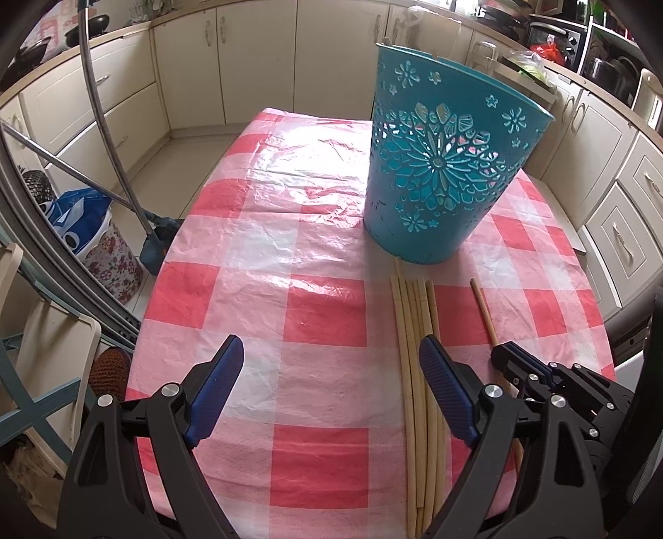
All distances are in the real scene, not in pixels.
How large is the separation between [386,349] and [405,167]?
122 mm

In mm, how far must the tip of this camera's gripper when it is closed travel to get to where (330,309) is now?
50

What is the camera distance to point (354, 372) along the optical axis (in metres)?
0.155

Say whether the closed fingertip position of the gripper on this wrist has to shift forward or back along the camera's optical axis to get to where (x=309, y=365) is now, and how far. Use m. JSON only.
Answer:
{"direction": "forward", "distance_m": 0.024}

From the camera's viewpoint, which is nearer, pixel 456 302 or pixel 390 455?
pixel 390 455

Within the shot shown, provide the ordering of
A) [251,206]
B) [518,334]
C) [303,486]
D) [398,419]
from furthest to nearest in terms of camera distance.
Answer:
[251,206] → [518,334] → [398,419] → [303,486]

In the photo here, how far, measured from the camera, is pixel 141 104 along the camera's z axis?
30.85 inches

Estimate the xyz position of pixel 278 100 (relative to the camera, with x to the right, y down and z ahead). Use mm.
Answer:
(-246, -802, 1008)

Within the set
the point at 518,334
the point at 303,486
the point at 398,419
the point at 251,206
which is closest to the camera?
the point at 303,486

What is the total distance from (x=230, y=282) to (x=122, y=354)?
0.356 m

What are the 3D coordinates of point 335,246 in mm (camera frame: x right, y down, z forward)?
(5, -19, 215)

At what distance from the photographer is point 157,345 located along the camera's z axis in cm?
14.4

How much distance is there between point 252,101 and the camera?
100.5 centimetres

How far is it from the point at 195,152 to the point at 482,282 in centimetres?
132.7

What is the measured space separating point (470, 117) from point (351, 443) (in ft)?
0.635

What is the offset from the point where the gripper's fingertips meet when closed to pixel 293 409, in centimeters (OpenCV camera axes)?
(-2.2, 5.0, 0.5)

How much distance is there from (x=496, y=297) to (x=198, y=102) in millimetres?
1446

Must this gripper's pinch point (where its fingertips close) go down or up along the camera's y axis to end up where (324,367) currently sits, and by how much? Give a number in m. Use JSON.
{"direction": "down", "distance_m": 0.028}

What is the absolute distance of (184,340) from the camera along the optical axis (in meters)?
0.151

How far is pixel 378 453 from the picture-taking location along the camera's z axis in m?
0.123

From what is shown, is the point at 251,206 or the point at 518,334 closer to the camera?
the point at 518,334

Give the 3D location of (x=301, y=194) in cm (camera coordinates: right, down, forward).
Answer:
(-2.8, -7.6, 24.9)

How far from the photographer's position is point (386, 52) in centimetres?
10.5

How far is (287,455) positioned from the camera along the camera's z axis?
118 mm

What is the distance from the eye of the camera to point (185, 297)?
6.69 inches

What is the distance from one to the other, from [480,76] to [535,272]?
0.705ft

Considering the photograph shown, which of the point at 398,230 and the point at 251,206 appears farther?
the point at 251,206
